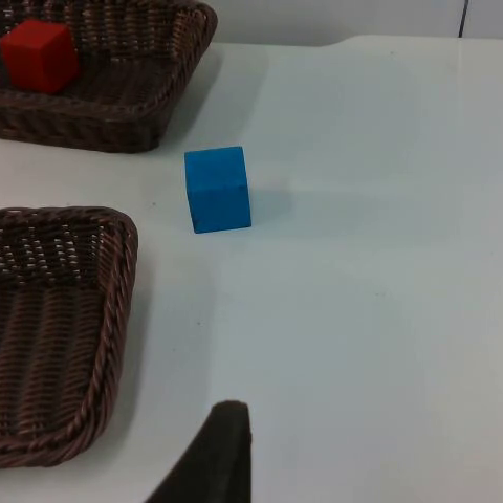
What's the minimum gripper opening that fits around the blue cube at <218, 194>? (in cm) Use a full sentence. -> The width across the blue cube at <218, 194> works out to 4.8 centimeters.
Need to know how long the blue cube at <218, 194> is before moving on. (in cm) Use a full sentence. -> The longest measurement of the blue cube at <218, 194> is around 6.7 centimeters.
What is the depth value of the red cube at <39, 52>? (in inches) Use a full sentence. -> The red cube at <39, 52> appears at a camera distance of 23.8 inches.
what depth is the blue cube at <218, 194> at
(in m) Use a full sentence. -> The distance from the camera to the blue cube at <218, 194> is 0.504 meters.
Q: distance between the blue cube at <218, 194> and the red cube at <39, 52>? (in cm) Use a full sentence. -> Taking depth into account, the blue cube at <218, 194> and the red cube at <39, 52> are 24.9 centimeters apart.
